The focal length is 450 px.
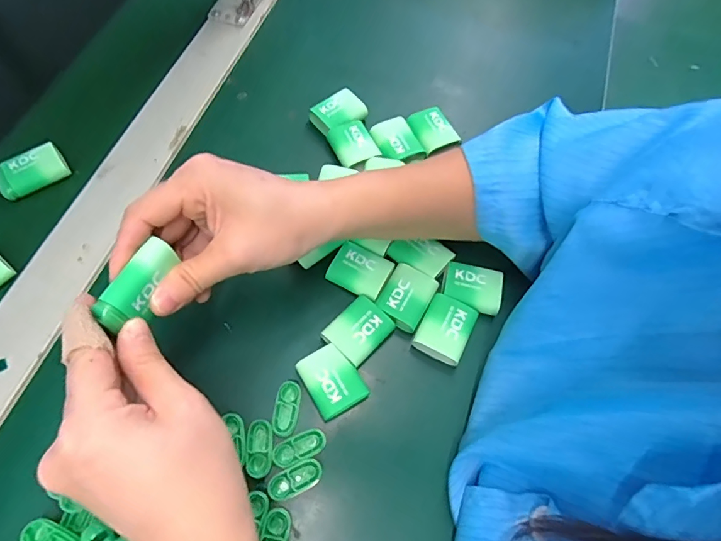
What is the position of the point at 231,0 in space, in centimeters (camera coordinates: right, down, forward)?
(-12.8, -26.9, 45.0)

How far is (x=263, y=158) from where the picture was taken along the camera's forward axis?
401 millimetres

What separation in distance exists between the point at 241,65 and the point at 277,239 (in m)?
0.26

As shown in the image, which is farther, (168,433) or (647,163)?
(647,163)

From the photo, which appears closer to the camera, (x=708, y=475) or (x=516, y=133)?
(x=708, y=475)

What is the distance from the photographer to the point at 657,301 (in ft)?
0.70

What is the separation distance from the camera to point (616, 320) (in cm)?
23.0

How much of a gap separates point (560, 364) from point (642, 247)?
78mm

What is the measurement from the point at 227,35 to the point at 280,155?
0.497 feet

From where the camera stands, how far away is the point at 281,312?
13.36 inches

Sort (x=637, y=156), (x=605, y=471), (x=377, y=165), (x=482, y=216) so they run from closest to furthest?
(x=605, y=471), (x=637, y=156), (x=482, y=216), (x=377, y=165)

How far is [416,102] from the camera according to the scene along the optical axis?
42.1 centimetres

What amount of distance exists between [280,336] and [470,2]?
1.419 feet

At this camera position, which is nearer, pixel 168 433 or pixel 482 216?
pixel 168 433

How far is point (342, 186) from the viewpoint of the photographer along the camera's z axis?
0.27m

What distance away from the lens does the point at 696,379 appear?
20.2cm

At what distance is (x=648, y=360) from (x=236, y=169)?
23.1 centimetres

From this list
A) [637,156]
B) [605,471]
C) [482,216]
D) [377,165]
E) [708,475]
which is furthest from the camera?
[377,165]

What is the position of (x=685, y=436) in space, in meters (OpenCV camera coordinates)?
(0.134, 0.069, 0.187)

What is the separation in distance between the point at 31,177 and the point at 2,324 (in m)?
0.12

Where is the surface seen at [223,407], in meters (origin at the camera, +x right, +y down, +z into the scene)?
(-0.097, 0.097, 0.319)

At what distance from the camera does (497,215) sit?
0.977ft

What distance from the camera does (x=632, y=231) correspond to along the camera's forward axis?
0.699ft
